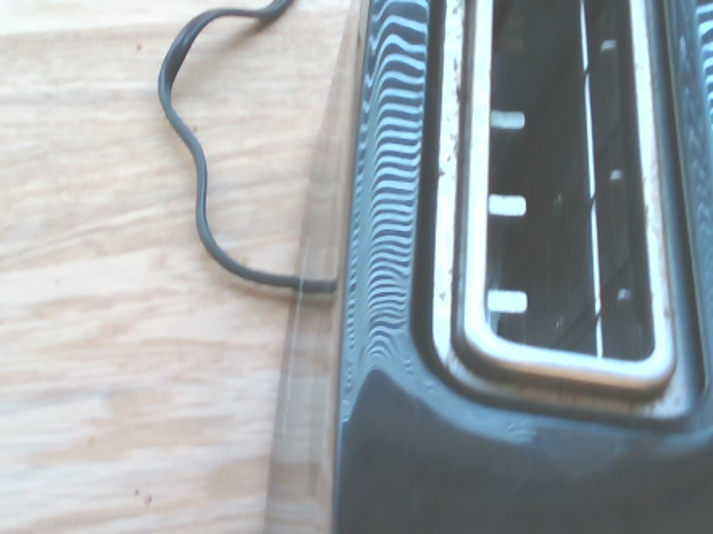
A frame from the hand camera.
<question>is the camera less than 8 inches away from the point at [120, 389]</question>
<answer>No.</answer>
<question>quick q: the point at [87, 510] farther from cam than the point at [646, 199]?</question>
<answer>Yes.</answer>
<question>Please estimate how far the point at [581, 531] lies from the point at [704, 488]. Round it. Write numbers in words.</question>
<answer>One inch.</answer>
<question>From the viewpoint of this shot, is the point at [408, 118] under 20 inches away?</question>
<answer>Yes.</answer>
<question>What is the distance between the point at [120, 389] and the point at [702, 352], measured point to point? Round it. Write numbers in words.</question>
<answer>Seven inches.</answer>
